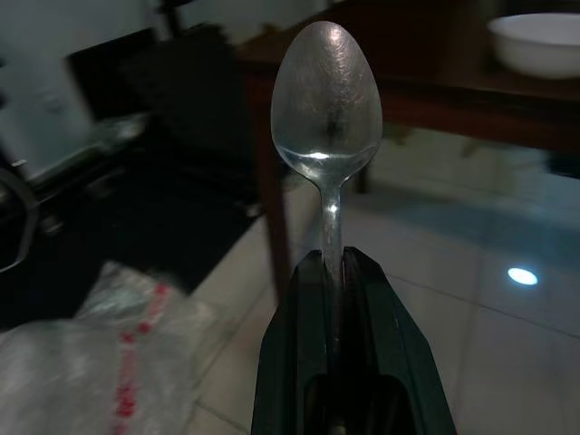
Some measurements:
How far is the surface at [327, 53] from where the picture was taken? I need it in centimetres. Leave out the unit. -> 11.7
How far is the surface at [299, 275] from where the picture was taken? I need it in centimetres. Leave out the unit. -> 8.9
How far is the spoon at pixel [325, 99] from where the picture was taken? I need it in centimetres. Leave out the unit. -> 12.1
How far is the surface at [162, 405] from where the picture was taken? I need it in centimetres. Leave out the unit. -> 74.0
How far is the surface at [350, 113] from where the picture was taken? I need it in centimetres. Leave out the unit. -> 11.9
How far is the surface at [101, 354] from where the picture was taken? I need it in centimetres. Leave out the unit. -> 67.0
